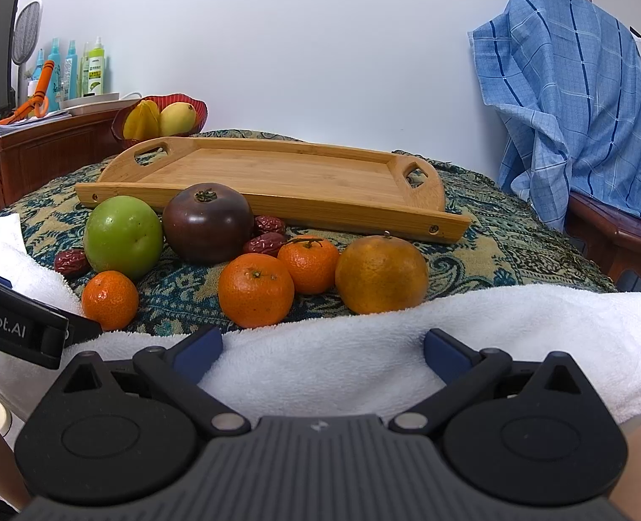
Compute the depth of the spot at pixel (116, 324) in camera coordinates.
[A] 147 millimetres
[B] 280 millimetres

A

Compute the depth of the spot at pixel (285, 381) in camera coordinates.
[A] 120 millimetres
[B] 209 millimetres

A

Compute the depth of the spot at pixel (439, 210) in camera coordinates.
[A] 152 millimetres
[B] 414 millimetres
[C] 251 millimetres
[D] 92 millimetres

C

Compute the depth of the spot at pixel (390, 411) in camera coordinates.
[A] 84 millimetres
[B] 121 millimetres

B

